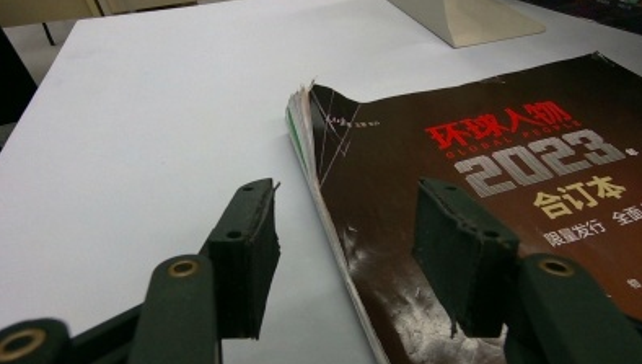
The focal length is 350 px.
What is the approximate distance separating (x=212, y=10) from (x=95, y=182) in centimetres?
22.5

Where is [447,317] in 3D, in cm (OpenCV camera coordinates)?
(4.1, 4.4, 11.5)

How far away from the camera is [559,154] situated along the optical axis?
16.7cm

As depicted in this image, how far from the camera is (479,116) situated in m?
0.189

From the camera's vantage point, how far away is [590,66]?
222 millimetres

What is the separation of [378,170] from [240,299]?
103mm

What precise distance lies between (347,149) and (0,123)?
136.7 centimetres

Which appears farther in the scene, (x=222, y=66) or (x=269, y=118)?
(x=222, y=66)

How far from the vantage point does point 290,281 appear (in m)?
0.131

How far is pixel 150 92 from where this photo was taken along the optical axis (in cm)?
23.1

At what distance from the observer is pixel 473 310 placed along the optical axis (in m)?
0.072

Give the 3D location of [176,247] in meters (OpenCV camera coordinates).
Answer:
(-0.059, 0.027, 0.143)

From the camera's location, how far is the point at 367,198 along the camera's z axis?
0.148 meters

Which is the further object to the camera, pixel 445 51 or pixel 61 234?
pixel 445 51

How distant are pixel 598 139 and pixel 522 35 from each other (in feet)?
0.426

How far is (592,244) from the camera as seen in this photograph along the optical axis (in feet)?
0.435

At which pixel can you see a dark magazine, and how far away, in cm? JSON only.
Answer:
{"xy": [496, 170], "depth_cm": 16.0}

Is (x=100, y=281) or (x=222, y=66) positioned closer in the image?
(x=100, y=281)
